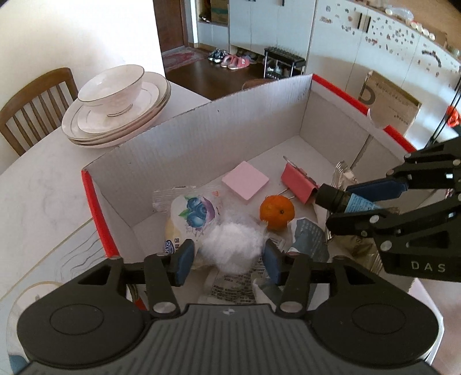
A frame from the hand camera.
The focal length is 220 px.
**Question:** Which sits in front relative to the camera, the bowl seen at (98, 93) or the orange ball seen at (277, 208)?
**Answer:** orange ball

**Question:** For a 8 cm opening, is the orange ball seen at (277, 208) narrow enough?
**Answer:** yes

**Question:** How wide is the cotton ball seen at (232, 246), for grasping purposes in cm? Digits only.
**Answer:** 3.9

